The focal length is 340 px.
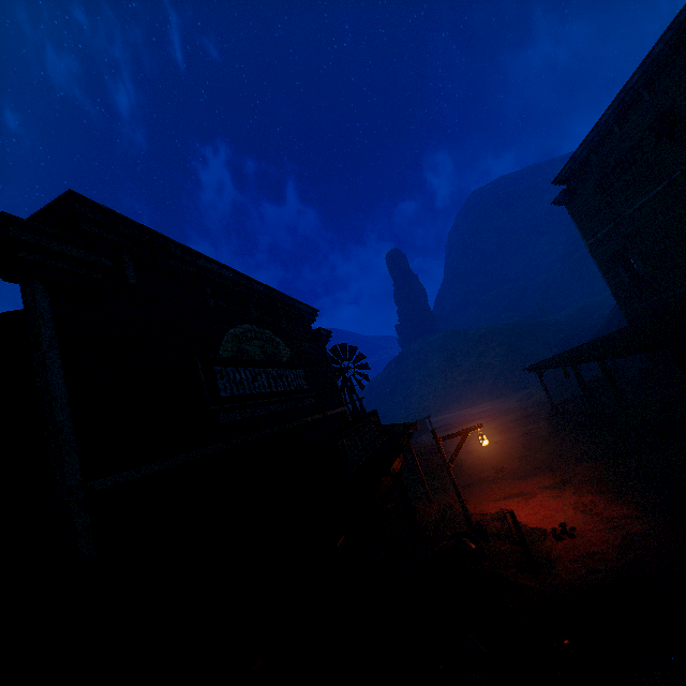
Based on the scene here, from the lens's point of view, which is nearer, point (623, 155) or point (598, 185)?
point (623, 155)

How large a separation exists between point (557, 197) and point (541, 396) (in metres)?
21.0

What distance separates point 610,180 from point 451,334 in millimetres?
49171

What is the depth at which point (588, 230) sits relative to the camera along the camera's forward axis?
59.3 ft

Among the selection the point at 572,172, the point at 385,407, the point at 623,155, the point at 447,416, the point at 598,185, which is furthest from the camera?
the point at 385,407

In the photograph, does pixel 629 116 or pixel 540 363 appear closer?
pixel 629 116

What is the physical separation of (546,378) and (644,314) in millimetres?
22592

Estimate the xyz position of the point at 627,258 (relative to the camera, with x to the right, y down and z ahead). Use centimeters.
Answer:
(1350, -399, 1627)

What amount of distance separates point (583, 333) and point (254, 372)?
56203mm

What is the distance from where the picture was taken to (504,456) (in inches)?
712

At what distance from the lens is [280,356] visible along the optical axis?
9.60 meters

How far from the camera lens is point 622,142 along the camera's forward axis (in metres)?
14.4

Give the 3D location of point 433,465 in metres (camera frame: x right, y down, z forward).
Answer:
(4.89, 6.62, 18.50)

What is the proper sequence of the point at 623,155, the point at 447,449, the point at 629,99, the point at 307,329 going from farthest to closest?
the point at 447,449
the point at 623,155
the point at 629,99
the point at 307,329

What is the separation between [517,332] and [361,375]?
44594 mm

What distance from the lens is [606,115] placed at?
1428 centimetres

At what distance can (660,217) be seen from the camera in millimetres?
13930

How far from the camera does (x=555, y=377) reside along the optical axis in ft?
115

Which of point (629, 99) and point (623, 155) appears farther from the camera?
point (623, 155)

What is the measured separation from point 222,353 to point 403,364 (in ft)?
233

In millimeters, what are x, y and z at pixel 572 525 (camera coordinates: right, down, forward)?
(6268, 4983, 9352)

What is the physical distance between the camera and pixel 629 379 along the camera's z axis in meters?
17.9

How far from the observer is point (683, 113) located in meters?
11.8
